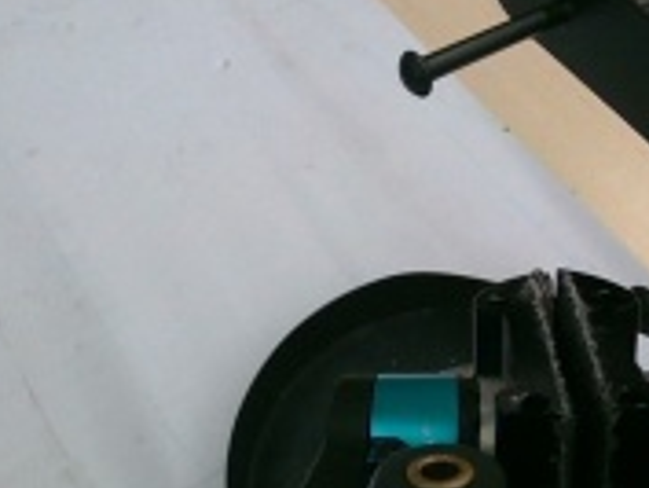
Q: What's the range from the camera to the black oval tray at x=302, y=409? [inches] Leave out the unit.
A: 12.5
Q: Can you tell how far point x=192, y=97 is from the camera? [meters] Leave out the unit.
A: 0.426
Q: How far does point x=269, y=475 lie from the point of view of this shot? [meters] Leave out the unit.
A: 0.303
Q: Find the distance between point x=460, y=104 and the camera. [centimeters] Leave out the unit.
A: 40.5
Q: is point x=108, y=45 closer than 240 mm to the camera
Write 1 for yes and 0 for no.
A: 0
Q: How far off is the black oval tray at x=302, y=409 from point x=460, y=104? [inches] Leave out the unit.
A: 7.0
